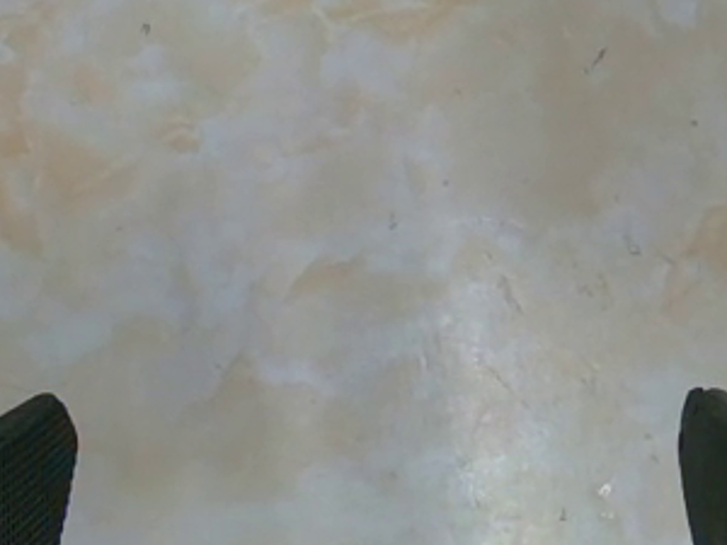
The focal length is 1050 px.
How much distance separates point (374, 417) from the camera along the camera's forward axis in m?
0.266

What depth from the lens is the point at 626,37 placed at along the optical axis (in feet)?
0.953

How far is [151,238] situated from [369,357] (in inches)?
2.43

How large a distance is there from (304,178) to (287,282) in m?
0.027

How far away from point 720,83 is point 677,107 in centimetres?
1.6

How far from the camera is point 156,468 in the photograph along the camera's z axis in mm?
251

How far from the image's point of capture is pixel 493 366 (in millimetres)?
275

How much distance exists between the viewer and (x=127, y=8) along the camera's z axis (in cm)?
25.5

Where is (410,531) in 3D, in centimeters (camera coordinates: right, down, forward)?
(1.2, 6.6, 26.7)

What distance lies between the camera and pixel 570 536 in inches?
10.96

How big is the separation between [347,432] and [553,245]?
0.075m

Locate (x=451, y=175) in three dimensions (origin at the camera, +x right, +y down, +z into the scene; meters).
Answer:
(0.023, -0.025, 0.275)

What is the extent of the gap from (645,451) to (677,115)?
0.310 ft

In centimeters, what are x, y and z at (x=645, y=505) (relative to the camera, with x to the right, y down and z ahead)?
(7.7, 6.4, 28.5)

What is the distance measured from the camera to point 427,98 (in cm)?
27.4

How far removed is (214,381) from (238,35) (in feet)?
0.282

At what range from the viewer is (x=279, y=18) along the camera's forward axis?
265mm

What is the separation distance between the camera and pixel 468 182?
0.276 metres
